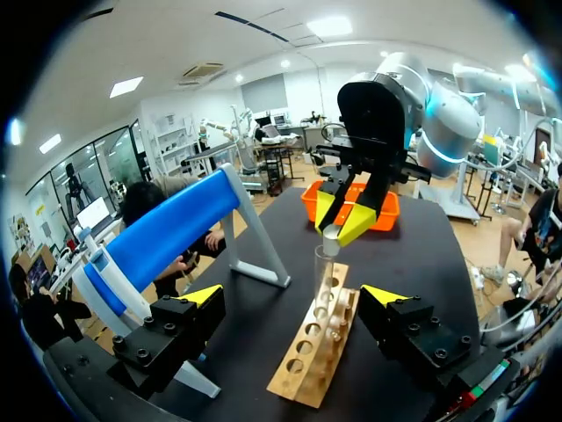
**Question:** Is the camera more than 200cm away from the surface at (221,98)?
**Answer:** Yes

**Question:** Is the tube at (324,275) at less than 34cm from the camera?
**Answer:** Yes

**Question:** So how far away from us is the surface at (174,286) in this picture?
**Answer:** 86cm

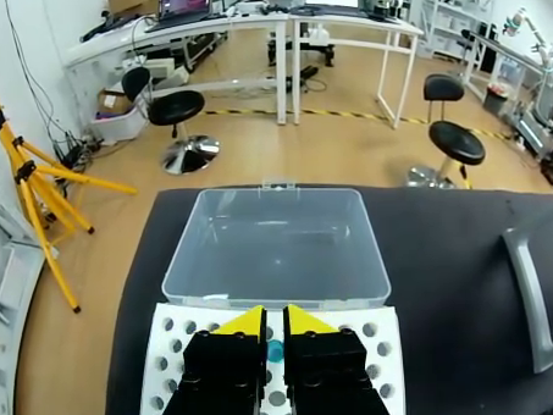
**Question:** Is the camera more than 70cm away from the surface at (488,165)?
**Answer:** Yes

**Question:** Is the surface at (183,131) at less than 300cm from the camera?
**Answer:** Yes

**Question:** So how far away from us is the surface at (311,3) in this picture?
**Answer:** 124cm

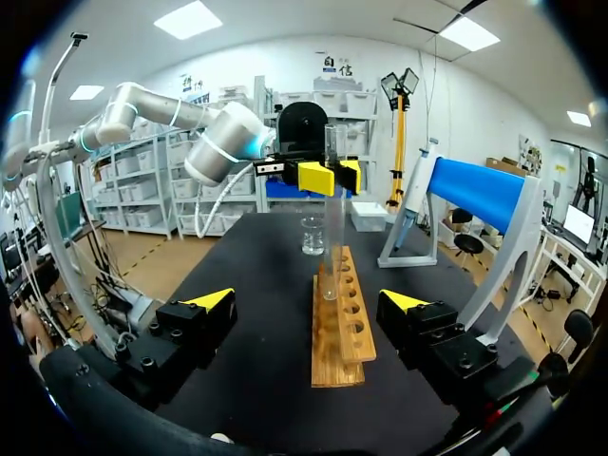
**Question:** Is the camera more than 500cm away from the surface at (310,209)?
**Answer:** No

**Question:** Is the surface at (299,60) at less than 100cm from the camera?
**Answer:** No

**Question:** So how far away from us is the surface at (170,181) in this picture?
**Answer:** 195cm

